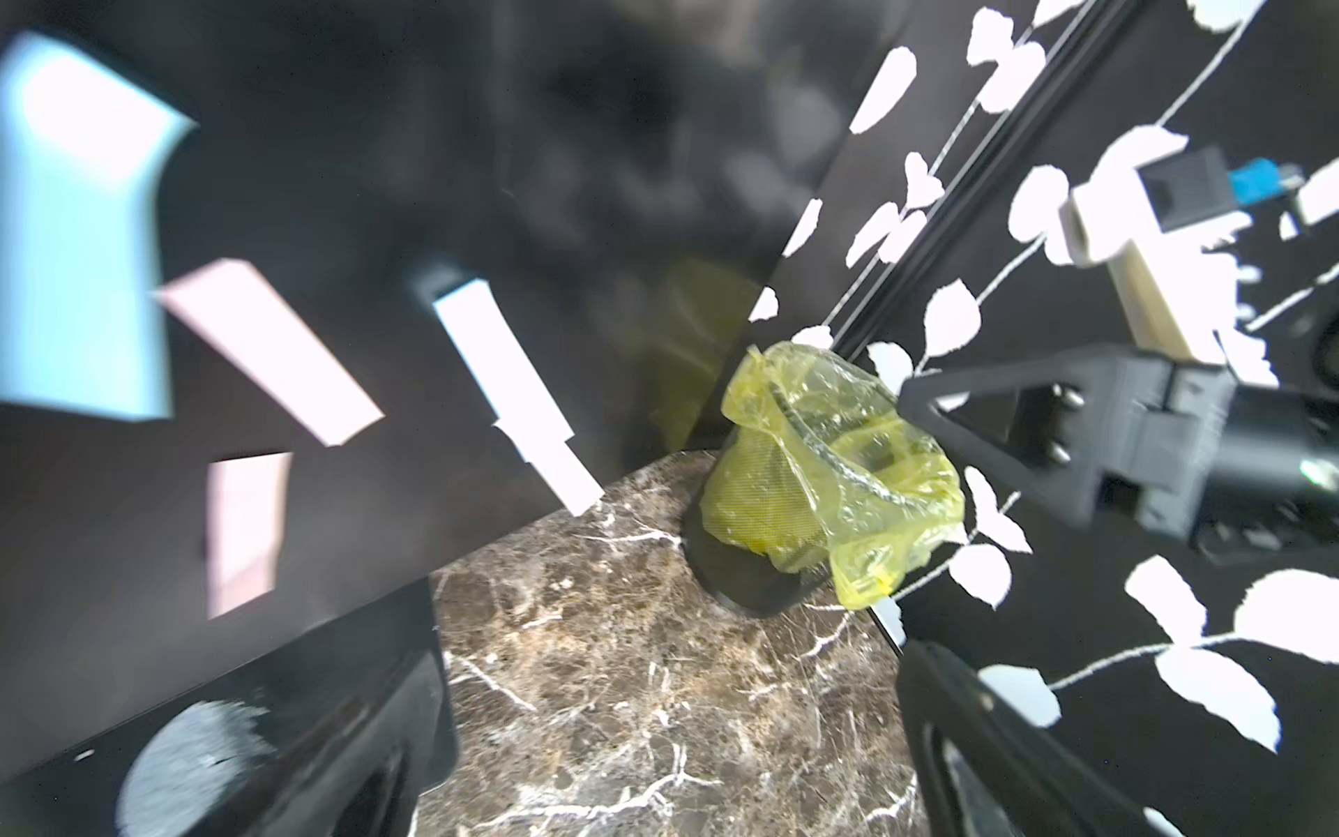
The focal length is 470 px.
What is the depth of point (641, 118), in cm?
18.6
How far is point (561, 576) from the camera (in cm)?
53.9
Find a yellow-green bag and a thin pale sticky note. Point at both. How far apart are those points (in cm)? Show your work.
Yellow-green bag: at (834, 483), depth ~ 44.5 cm
Thin pale sticky note: at (225, 300), depth ~ 13.5 cm
Gap in the image plane ~ 30.7 cm
Depth gap = 44.5 - 13.5 = 31.0 cm
Straight-line distance = sqrt(gap in the image plane**2 + depth gap**2) = sqrt(30.7**2 + 31.0**2) = 43.6 cm
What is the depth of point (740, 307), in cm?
34.9
